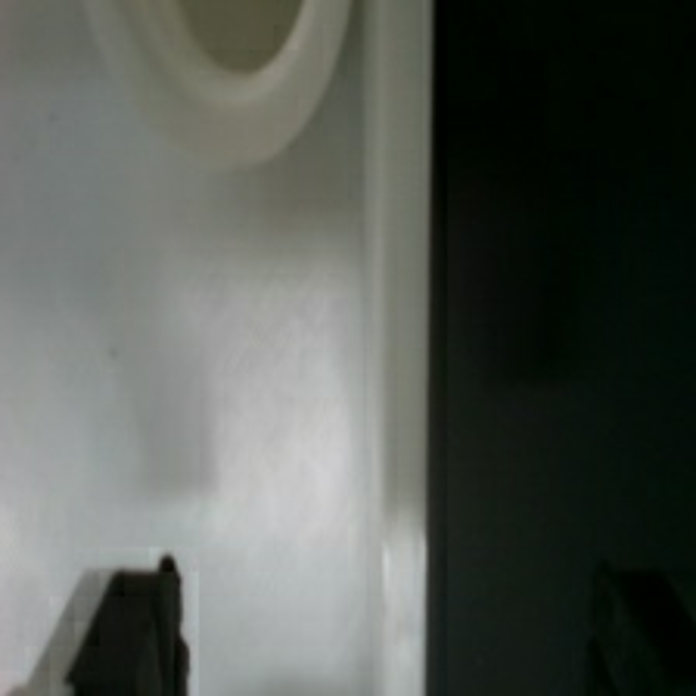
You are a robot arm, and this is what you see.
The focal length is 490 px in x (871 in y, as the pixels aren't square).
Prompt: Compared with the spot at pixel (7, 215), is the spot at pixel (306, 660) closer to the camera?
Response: No.

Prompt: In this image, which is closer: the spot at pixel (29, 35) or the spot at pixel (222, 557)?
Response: spot at pixel (29, 35)

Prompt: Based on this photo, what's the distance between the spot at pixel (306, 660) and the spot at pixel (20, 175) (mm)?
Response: 82

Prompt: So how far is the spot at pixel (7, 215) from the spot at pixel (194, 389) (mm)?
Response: 38

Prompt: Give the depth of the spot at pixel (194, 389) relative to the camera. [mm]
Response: 101

